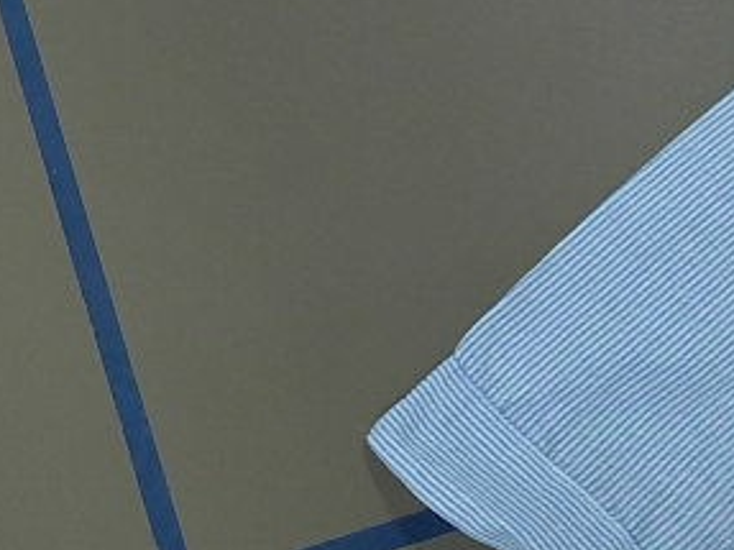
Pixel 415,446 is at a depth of 427 millimeters.
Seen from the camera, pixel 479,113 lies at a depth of 456 millimeters.
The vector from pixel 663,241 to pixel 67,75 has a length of 231 millimeters.
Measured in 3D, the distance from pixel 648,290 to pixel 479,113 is 89 millimeters.
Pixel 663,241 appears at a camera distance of 450 millimeters.
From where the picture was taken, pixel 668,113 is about 461 millimeters away.
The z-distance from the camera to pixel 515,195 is 451 millimeters.
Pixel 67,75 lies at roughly 447 millimeters from the camera.
